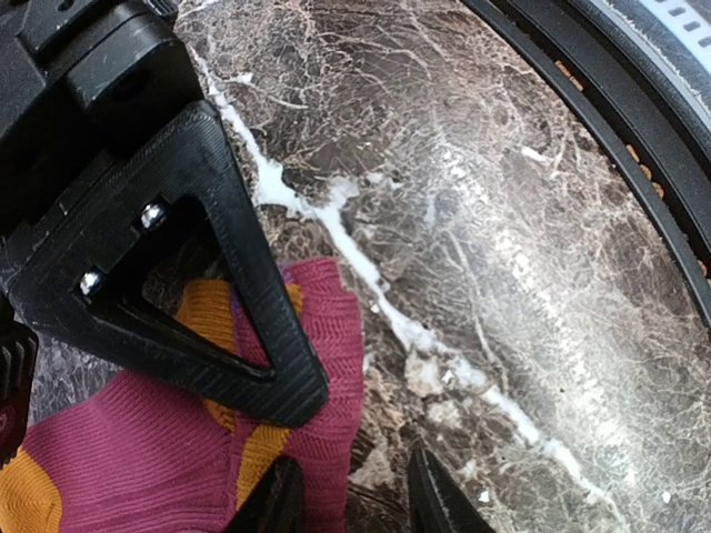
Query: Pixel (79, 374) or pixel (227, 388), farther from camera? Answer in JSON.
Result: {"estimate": "pixel (79, 374)"}
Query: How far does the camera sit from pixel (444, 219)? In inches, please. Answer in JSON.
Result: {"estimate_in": 4.7}
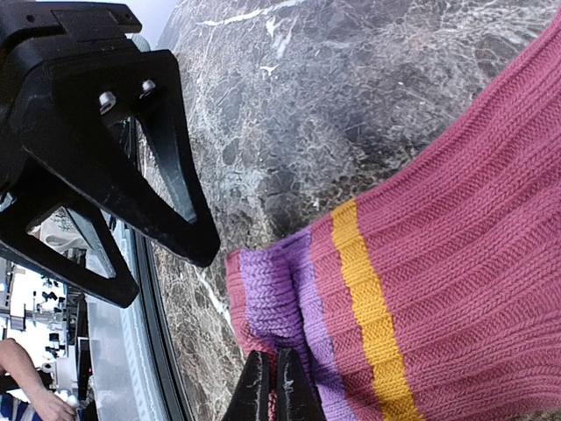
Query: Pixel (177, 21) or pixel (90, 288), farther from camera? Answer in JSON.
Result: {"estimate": "pixel (177, 21)"}
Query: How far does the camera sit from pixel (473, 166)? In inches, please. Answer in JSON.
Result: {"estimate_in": 2.4}
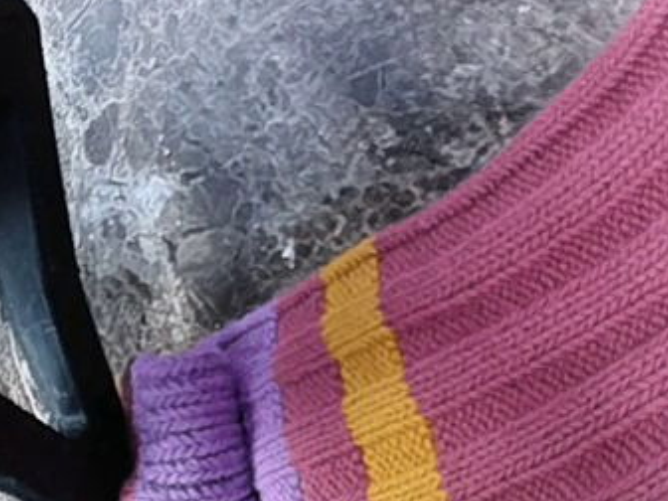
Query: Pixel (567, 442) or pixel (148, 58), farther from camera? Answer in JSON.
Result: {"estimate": "pixel (148, 58)"}
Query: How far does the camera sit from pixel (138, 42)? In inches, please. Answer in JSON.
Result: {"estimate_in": 5.9}
